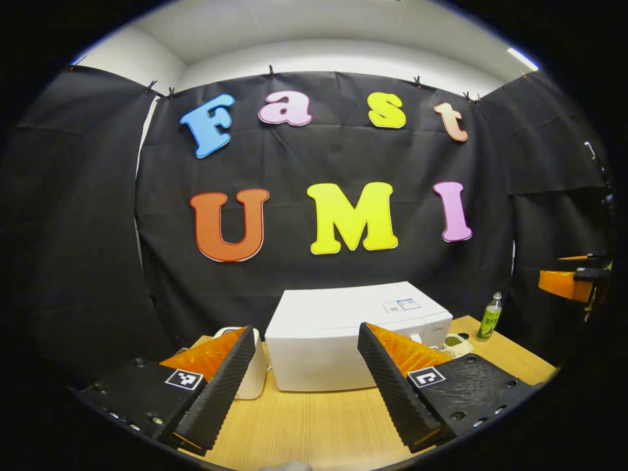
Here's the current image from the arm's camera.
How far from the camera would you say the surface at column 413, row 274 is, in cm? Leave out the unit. 74.9
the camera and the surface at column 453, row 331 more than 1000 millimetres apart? No
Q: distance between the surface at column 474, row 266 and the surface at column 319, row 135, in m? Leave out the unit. 0.915
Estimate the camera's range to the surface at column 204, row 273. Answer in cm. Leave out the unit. 67.7
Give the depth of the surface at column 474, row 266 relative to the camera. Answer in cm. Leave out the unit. 73.5
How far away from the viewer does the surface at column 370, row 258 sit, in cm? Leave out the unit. 75.5
